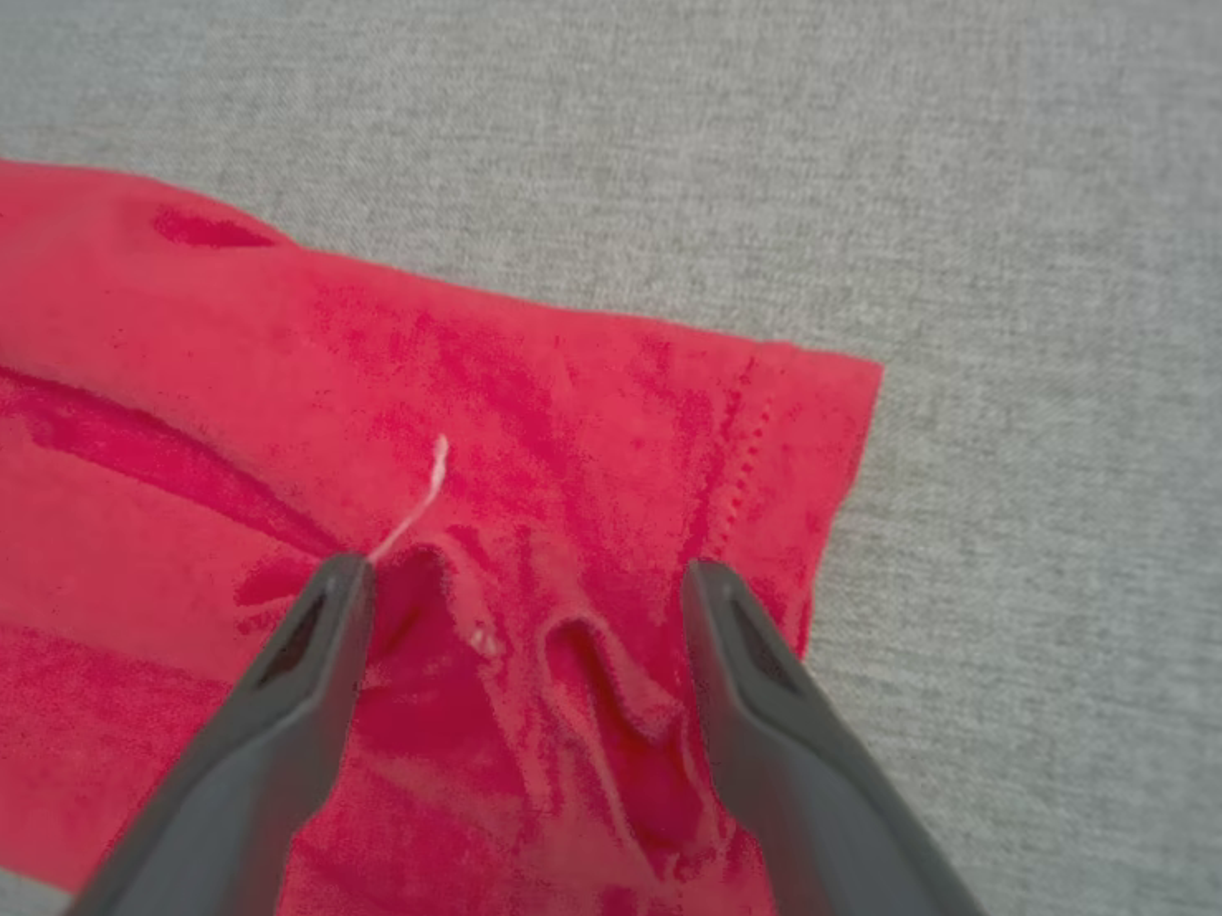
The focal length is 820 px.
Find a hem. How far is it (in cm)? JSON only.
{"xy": [763, 460], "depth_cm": 11.7}
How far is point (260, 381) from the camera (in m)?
0.136
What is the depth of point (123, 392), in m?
0.142
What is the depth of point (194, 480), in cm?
14.2
